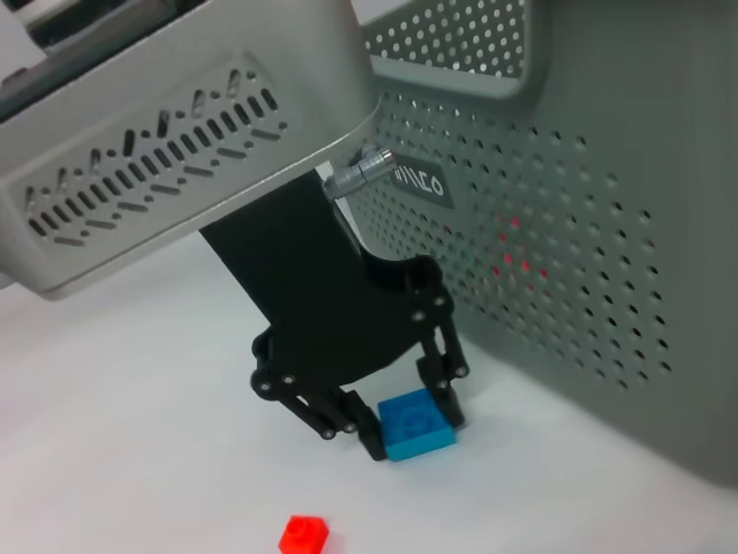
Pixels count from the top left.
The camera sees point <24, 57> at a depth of 0.59 meters.
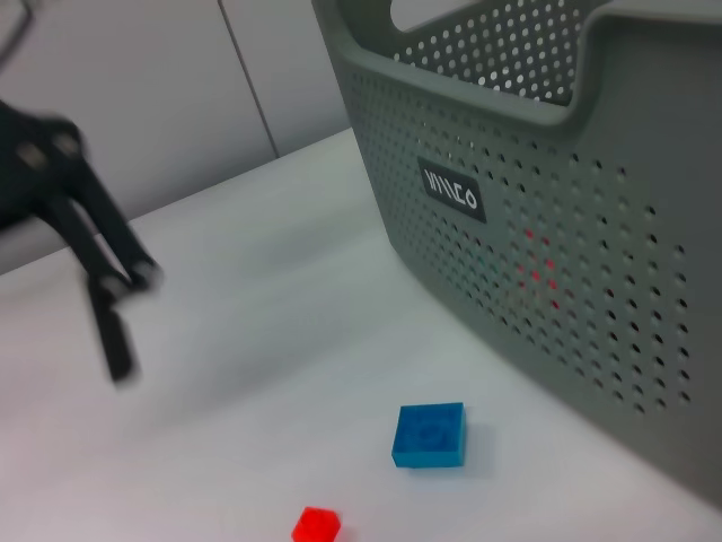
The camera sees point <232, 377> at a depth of 0.42 meters.
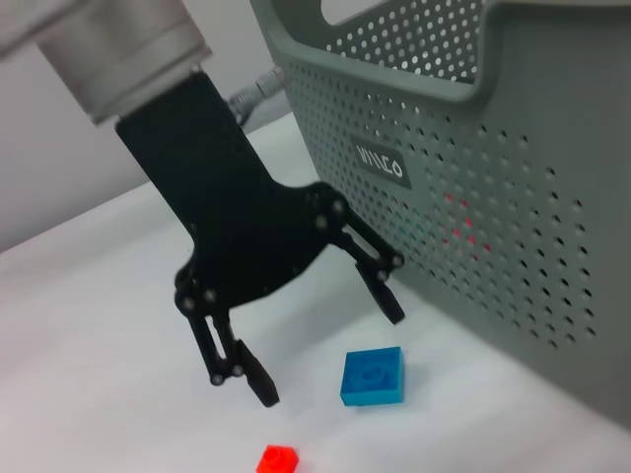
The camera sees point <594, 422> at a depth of 0.27 meters.
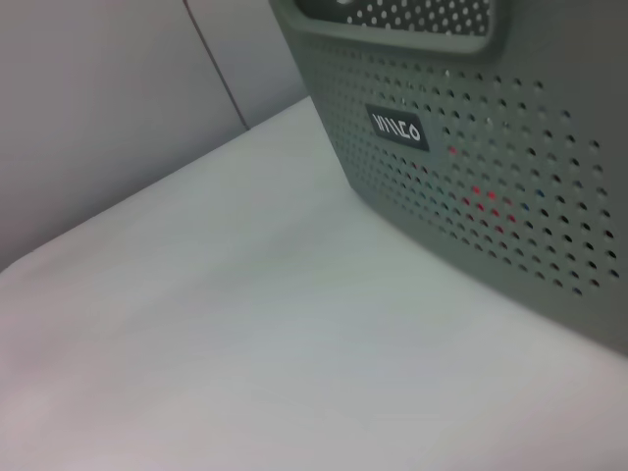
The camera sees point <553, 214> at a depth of 0.25 meters.
